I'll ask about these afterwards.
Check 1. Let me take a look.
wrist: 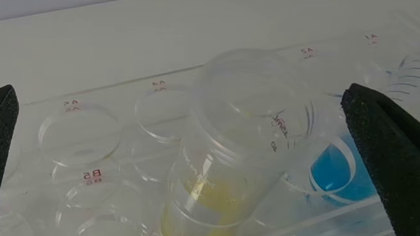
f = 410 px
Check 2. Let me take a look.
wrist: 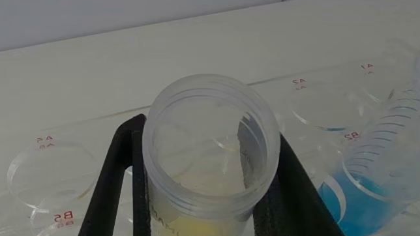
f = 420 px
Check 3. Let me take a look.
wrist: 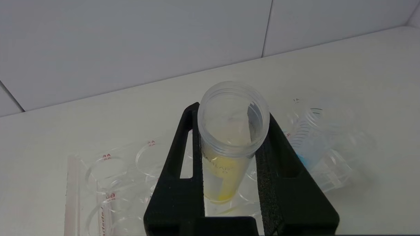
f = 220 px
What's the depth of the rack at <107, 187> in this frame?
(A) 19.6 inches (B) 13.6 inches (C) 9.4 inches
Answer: C
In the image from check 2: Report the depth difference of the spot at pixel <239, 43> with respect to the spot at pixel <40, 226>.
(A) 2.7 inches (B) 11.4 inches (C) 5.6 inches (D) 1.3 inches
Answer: C
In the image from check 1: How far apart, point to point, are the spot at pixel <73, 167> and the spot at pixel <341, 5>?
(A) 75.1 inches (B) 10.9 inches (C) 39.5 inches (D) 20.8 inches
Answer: B
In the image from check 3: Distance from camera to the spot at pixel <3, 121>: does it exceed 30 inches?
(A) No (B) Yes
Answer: A
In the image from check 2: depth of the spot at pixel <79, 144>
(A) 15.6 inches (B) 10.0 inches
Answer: B
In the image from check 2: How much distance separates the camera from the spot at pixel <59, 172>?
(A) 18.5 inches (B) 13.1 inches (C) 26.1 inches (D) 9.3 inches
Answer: D
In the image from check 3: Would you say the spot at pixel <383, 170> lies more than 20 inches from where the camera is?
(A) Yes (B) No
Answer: B
